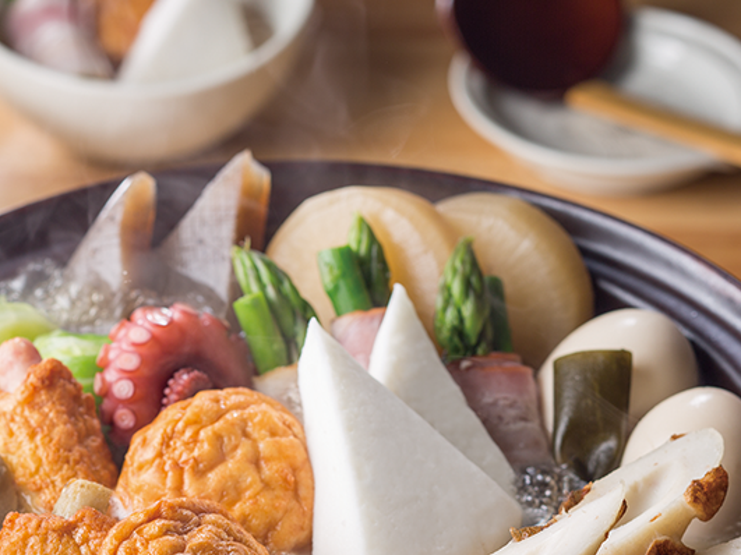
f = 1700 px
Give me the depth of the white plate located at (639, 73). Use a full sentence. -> The distance between the lens and the white plate located at (639, 73) is 0.772 m.
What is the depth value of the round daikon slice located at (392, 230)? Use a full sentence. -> The round daikon slice located at (392, 230) is at a depth of 0.506 m.
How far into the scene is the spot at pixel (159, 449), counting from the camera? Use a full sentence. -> The spot at pixel (159, 449) is at a depth of 0.442 m.
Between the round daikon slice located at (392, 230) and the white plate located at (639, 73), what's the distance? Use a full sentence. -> The actual distance between the round daikon slice located at (392, 230) and the white plate located at (639, 73) is close to 0.318 m.
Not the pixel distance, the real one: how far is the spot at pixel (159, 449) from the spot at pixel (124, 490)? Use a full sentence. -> From the spot at pixel (159, 449) to the spot at pixel (124, 490) it is 0.014 m.
